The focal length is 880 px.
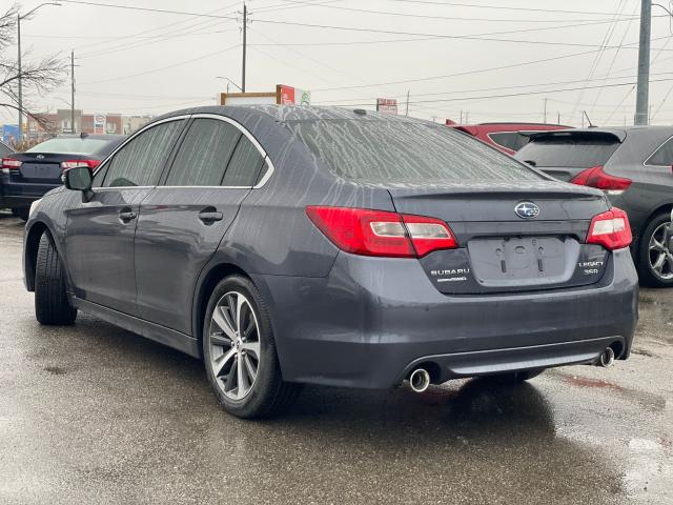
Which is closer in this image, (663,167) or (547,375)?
(547,375)

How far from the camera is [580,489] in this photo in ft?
11.4

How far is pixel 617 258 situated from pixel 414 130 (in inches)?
50.3

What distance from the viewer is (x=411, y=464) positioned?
3719 millimetres

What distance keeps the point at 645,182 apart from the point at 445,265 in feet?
18.6

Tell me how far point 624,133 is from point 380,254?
6.02 meters

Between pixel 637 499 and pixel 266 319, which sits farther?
pixel 266 319

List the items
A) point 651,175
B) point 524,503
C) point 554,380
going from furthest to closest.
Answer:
point 651,175, point 554,380, point 524,503

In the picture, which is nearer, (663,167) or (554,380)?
(554,380)

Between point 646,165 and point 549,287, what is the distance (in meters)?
5.34

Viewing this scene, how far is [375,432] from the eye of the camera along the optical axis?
4.14m

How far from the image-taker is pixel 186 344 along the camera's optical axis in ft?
15.3

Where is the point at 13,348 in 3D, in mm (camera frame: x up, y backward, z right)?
(-631, -5797, -2119)

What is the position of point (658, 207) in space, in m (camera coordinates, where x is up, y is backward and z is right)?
(0.44, -8.79, 3.20)

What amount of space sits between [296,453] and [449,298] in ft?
3.11

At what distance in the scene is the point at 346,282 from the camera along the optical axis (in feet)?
11.9

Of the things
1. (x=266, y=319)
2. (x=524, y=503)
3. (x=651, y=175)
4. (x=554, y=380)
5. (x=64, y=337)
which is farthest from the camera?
(x=651, y=175)

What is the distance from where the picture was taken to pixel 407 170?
4156 mm

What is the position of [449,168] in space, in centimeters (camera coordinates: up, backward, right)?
(41, -429, 55)

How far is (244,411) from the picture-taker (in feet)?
13.8

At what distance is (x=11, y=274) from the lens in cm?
938

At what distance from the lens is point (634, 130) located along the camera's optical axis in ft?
29.4

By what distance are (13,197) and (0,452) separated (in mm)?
12187
